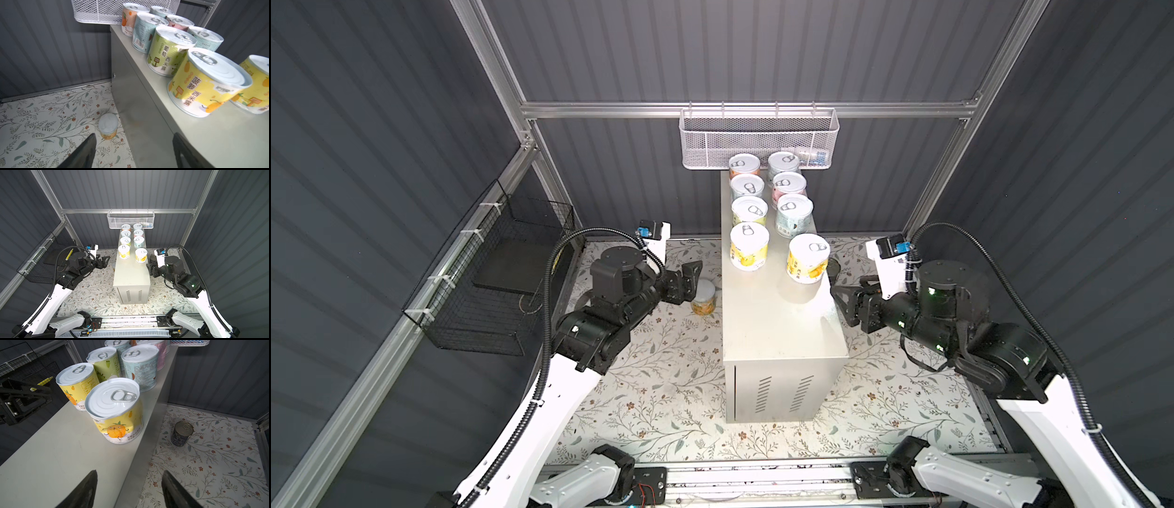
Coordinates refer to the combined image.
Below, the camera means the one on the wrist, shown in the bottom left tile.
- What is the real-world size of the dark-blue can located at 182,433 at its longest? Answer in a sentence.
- That's around 4.8 inches.
